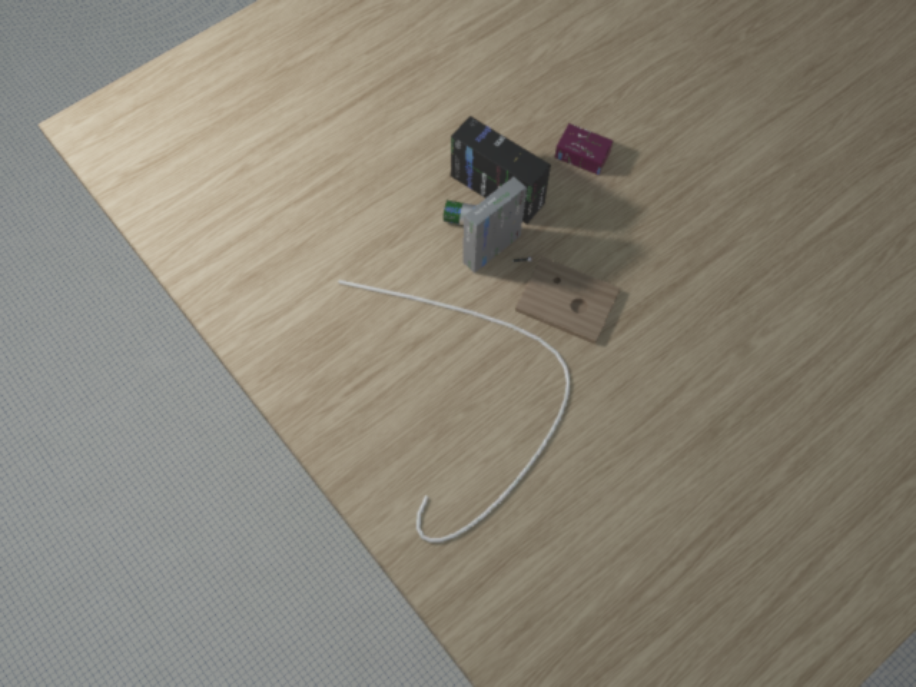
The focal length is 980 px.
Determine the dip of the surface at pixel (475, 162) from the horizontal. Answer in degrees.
90

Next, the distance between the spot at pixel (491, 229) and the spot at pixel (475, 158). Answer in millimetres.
99

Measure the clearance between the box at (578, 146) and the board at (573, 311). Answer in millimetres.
140

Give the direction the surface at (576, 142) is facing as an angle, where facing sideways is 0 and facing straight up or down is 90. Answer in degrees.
90

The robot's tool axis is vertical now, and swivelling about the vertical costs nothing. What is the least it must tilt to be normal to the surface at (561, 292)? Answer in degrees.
0

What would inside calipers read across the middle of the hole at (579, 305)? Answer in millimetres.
20

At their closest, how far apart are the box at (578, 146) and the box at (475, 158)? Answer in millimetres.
63

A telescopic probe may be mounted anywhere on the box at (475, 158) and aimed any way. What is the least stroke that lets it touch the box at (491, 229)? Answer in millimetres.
14

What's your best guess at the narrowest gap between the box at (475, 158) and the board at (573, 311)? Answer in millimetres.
50

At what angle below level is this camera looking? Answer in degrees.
64

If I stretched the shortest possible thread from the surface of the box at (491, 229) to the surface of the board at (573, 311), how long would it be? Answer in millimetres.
39

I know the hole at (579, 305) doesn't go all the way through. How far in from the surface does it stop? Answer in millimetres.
7

